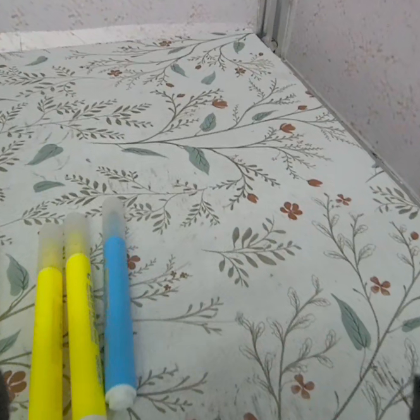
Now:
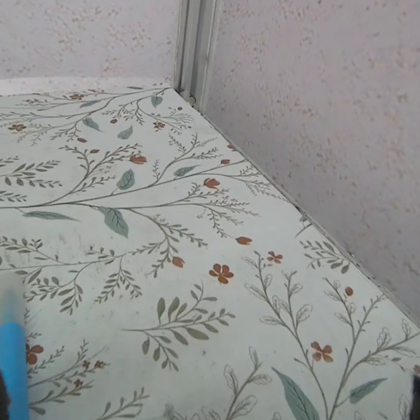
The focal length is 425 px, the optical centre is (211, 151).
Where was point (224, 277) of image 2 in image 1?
[294, 214]
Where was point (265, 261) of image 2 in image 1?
[333, 202]
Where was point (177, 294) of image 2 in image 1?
[250, 225]
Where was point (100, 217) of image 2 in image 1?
[185, 155]
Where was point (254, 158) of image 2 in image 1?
[333, 104]
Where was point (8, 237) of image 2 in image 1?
[110, 168]
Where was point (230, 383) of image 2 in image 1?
[293, 302]
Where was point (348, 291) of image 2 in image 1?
[413, 235]
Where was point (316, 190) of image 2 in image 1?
[394, 138]
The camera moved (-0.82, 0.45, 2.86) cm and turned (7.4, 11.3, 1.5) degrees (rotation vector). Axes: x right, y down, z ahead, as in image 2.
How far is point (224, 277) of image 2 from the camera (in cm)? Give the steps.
In image 1: (294, 214)
Lens distortion: small, but non-square pixels can throw off triangulation
Estimated depth ≈ 29.3 cm
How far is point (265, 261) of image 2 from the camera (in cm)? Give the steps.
In image 1: (333, 202)
Lens distortion: small, but non-square pixels can throw off triangulation
Estimated depth ≈ 31.2 cm
